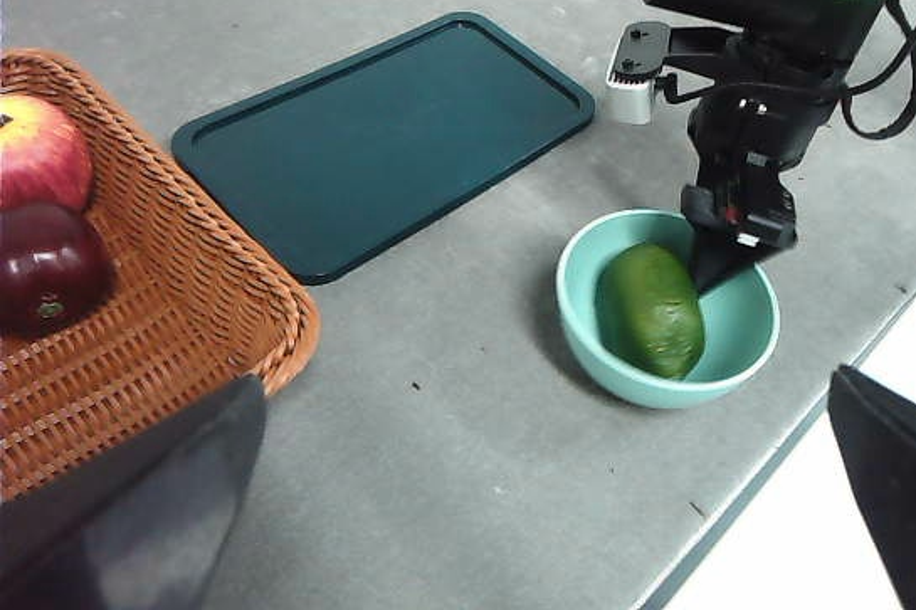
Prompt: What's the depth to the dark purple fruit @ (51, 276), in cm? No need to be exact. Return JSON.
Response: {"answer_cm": 37}

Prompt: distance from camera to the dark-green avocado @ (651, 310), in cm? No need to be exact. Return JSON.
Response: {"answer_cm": 41}

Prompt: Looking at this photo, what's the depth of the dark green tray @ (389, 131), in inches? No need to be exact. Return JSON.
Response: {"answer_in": 21}

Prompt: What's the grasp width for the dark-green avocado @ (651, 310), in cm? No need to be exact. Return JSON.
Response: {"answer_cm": 5}

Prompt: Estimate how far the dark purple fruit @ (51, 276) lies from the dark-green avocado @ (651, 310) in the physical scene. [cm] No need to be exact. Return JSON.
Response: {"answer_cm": 30}

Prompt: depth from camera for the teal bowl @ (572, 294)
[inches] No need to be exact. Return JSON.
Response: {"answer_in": 17}

